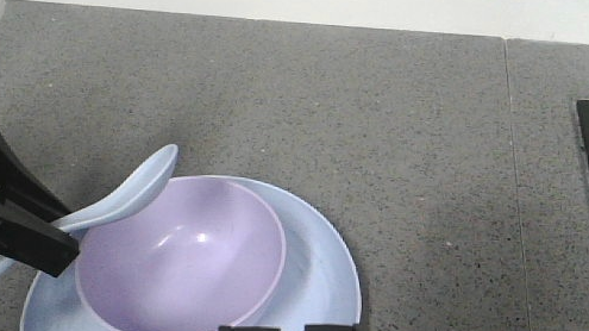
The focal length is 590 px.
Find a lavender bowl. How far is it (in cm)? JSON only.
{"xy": [192, 266], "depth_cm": 42.7}
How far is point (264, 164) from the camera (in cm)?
51.8
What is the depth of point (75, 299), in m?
0.42
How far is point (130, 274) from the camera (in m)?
0.41
